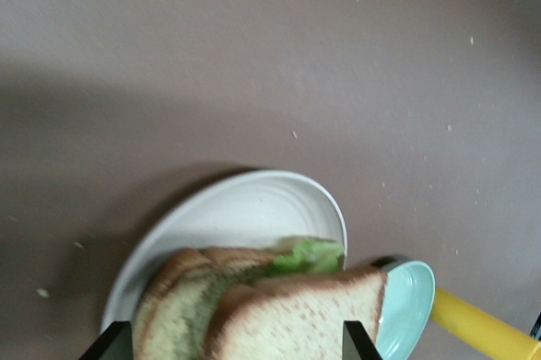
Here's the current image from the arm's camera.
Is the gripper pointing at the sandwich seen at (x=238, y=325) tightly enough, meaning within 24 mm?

Yes

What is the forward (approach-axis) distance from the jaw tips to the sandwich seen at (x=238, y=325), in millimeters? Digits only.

30

